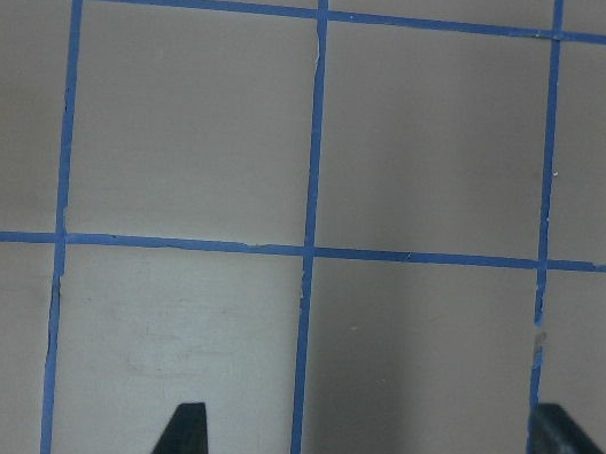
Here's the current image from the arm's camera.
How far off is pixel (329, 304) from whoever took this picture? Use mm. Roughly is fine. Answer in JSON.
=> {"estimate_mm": 532}
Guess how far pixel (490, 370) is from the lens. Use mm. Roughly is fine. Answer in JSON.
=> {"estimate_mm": 537}
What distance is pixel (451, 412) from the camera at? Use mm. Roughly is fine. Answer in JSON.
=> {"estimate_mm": 535}
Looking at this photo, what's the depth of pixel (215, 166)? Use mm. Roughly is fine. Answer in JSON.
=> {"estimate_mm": 530}
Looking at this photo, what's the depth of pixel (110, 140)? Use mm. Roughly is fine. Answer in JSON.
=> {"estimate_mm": 527}
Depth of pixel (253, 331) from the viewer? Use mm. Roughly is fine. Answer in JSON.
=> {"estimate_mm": 529}
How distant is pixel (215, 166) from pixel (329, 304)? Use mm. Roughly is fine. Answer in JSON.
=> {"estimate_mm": 178}
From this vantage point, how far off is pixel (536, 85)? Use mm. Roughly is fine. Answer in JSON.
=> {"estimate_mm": 542}
